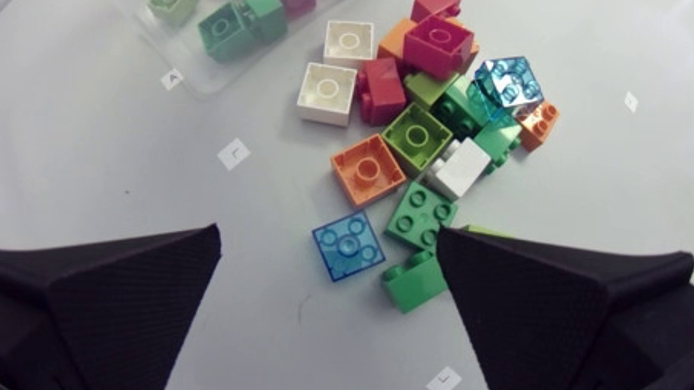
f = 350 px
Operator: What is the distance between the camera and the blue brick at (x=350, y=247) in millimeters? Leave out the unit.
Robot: 188
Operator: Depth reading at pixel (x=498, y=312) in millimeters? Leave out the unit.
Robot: 72
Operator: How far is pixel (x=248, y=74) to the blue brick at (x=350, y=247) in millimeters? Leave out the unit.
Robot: 141
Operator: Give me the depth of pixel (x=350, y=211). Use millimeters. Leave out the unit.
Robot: 211
